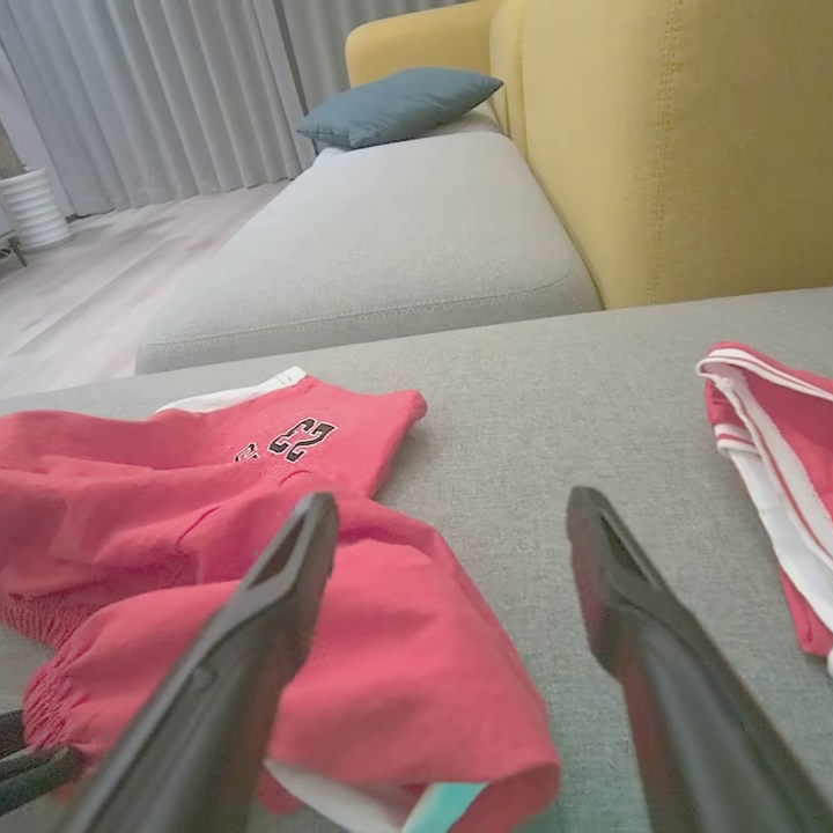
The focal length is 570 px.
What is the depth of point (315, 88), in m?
3.275
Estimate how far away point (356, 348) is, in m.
0.447
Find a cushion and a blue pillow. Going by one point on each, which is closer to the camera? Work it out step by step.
Cushion: at (410, 244), depth ≈ 70.1 cm
Blue pillow: at (393, 108), depth ≈ 151.9 cm
Compare the depths: 70.1 < 151.9
Closer: cushion
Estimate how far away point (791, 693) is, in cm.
18.2
